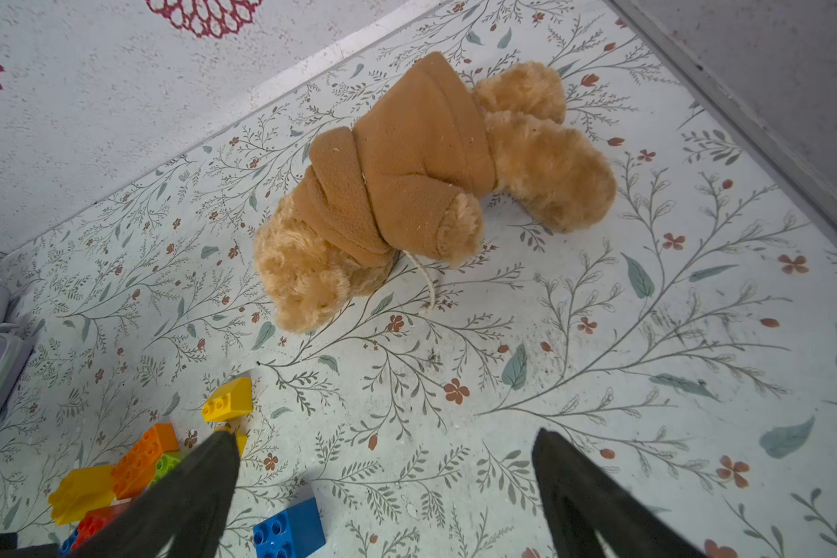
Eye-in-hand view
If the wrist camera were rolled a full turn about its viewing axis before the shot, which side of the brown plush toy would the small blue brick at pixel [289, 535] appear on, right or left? left
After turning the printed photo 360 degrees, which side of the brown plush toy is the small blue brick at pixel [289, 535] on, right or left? left
